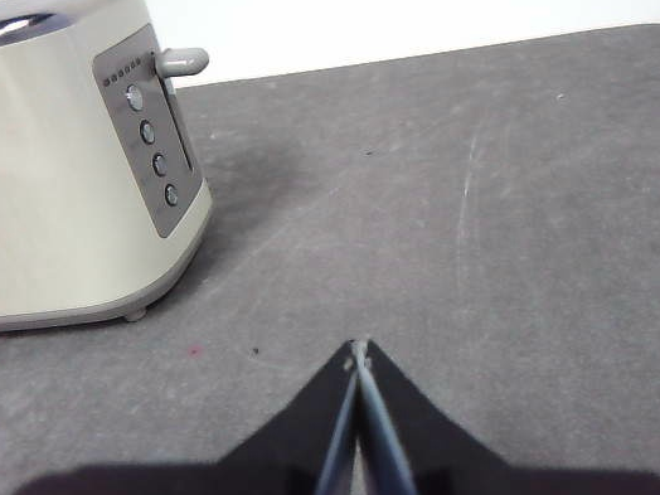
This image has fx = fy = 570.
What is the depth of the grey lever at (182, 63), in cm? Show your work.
True size ≈ 3.1 cm
Edge pixels: (155, 63), (208, 63)
Size in the image = 208 - 155 = 53 px
Distance = focal length × true size / size in the image = 570 × 3.1 / 53 = 33.3 cm
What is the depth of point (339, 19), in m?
0.72
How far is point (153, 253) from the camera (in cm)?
34.4
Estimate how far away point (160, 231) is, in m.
0.35
